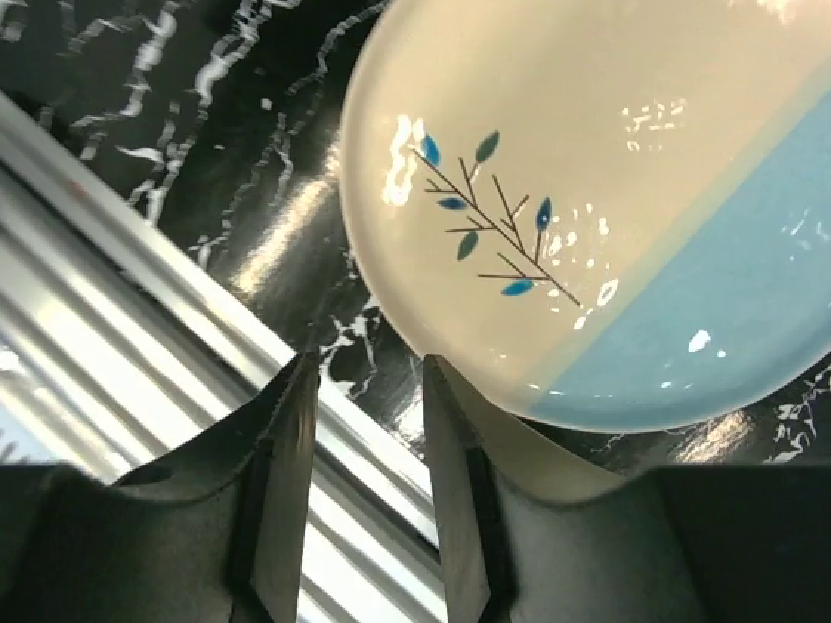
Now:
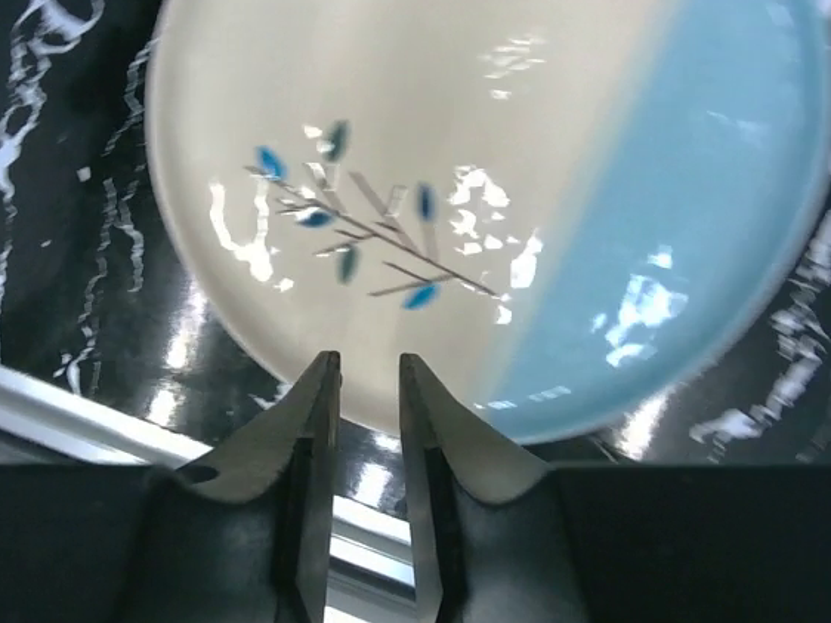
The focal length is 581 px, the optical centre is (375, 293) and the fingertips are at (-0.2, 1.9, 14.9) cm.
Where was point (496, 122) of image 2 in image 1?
[621, 166]
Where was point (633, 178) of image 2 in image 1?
[722, 243]
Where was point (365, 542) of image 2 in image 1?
[388, 477]
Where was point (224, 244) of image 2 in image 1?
[374, 199]
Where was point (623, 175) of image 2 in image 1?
[714, 238]
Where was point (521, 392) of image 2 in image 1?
[575, 387]
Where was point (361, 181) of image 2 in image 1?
[497, 183]
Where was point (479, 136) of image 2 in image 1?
[603, 175]
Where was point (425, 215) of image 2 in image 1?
[542, 225]
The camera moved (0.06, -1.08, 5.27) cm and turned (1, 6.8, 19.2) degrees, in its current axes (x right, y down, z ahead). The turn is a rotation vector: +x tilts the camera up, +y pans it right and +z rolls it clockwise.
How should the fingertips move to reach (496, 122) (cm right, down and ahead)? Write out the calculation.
Same point in image 1: (621, 166)
Lens distortion: small
Corrected for the turn = (621, 166) rotated by (-1, -6.8, -19.2) degrees = (493, 121)
Disparity in x = 493 - 496 = -3 px, too small to triangulate
Depth by eye ~ 18.5 cm
Right of the camera = (x - centre x) * depth / focal length = (496 - 375) * 18.5 / 581 = 3.9 cm
Down from the camera = (y - centre y) * depth / focal length = (122 - 293) * 18.5 / 581 = -5.4 cm
Offset = (right, down, depth) - fingertips = (3.9, -5.4, 18.5) - (-0.2, 1.9, 14.9) = (4.1, -7.3, 3.6) cm
Between the fingers? no
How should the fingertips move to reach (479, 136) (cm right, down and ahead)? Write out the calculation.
Same point in image 1: (603, 175)
Lens distortion: small
Corrected for the turn = (603, 175) rotated by (-1, -6.8, -19.2) degrees = (480, 135)
Disparity in x = 480 - 479 = 1 px, too small to triangulate
Depth by eye ~ 18.5 cm
Right of the camera = (x - centre x) * depth / focal length = (479 - 375) * 18.5 / 581 = 3.3 cm
Down from the camera = (y - centre y) * depth / focal length = (136 - 293) * 18.5 / 581 = -5.0 cm
Offset = (right, down, depth) - fingertips = (3.3, -5.0, 18.5) - (-0.2, 1.9, 14.9) = (3.5, -6.9, 3.6) cm
Between the fingers? no
